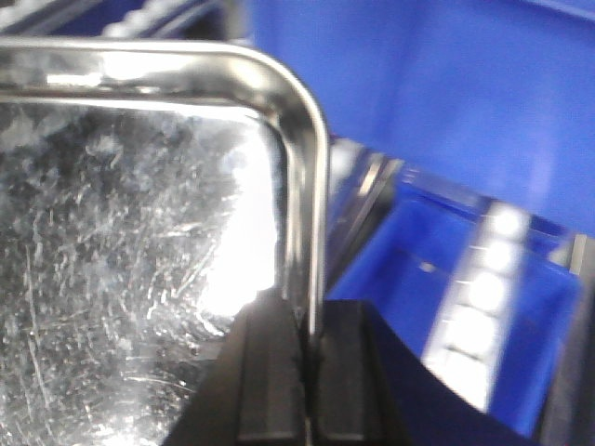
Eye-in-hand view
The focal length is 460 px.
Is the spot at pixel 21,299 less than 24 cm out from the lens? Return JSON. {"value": true}
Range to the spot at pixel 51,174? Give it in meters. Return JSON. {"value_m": 0.156}
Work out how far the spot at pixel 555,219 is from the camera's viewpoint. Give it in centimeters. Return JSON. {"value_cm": 36.8}
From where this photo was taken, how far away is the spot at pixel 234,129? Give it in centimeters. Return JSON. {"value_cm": 14.9}
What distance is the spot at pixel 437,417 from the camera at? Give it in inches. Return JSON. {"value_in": 2.7}
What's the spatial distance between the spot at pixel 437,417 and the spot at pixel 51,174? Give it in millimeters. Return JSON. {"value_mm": 142}
